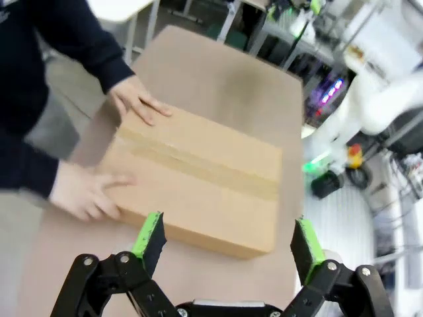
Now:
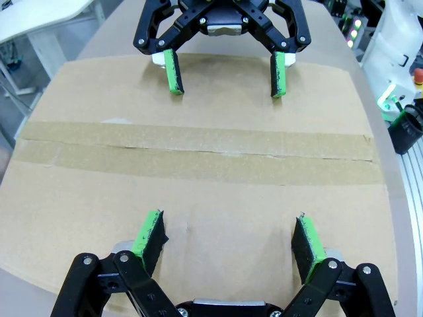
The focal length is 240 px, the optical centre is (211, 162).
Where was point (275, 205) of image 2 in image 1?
[230, 198]
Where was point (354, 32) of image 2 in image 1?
[333, 89]
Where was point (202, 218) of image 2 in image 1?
[204, 196]
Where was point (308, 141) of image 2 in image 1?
[249, 178]
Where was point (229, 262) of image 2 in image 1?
[211, 213]
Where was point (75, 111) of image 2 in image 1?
[152, 133]
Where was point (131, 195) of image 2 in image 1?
[179, 181]
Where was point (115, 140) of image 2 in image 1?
[173, 156]
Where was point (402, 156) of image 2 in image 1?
[319, 200]
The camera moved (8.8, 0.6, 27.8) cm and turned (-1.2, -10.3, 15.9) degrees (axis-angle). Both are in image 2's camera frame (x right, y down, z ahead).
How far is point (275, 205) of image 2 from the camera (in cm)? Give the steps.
In image 1: (230, 198)
Lens distortion: small
With the camera's turn undone = (230, 198) rotated by (1.2, 10.3, -15.9) degrees = (283, 181)
Shift in y = 181 − 205 = -24 px
Pixels from centre = 181 − 162 = 19 px
Depth = (focal length × move down − pixels from centre × move ahead) ÷ shift = (240 × 0.6 − 19 × 27.8) ÷ (-24) = (144 − 528.2) ÷ (-24) = -384.2 ÷ (-24) = 16.0 cm
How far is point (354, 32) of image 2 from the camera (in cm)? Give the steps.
In image 1: (333, 89)
Lens distortion: too large to triangulate
Depth ≈ 155.4 cm
